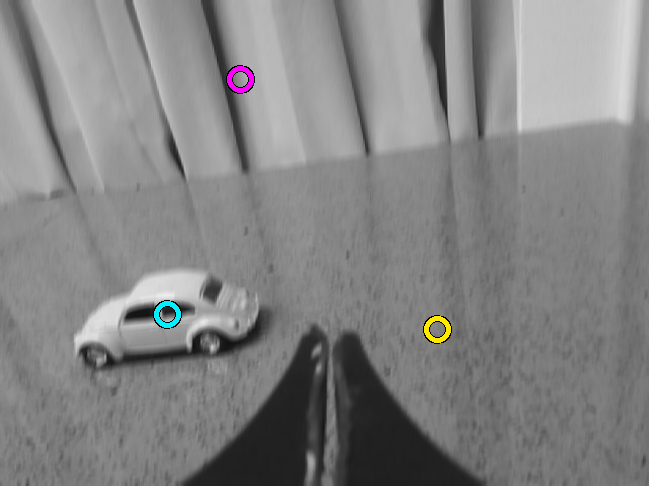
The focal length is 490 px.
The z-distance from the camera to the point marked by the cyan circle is 288 millimeters.
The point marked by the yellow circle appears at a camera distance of 279 millimeters.
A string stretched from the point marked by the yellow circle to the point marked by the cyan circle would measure 155 millimeters.
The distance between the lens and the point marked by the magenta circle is 636 millimeters.
